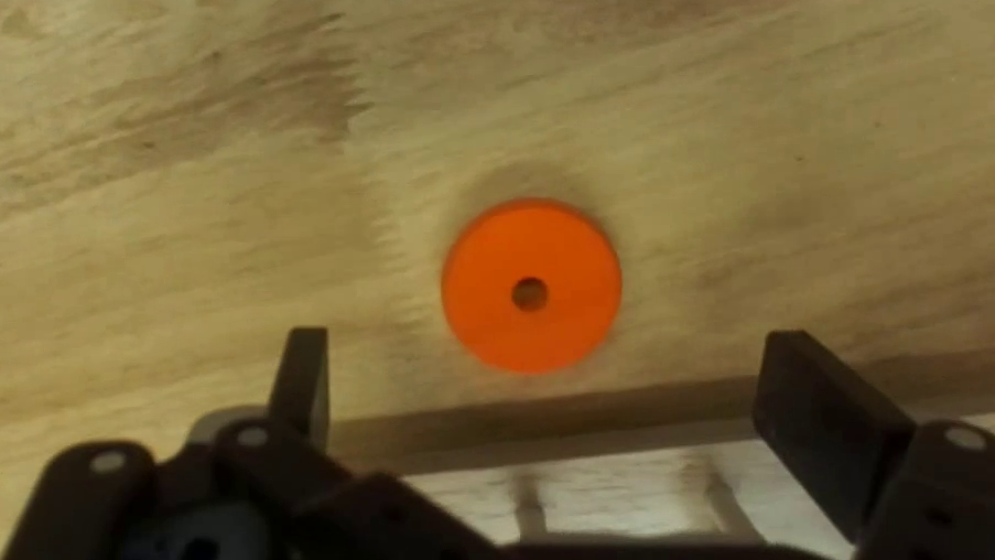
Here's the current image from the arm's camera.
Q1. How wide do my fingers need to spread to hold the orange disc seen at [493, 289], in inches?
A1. Around 1.5 inches across.

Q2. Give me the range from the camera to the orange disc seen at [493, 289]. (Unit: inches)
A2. The camera is 6.7 inches from the orange disc seen at [493, 289].

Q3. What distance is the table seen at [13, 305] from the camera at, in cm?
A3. The depth is 18.5 centimetres.

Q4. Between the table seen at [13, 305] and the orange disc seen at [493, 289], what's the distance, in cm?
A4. Estimated: 10.9 centimetres.

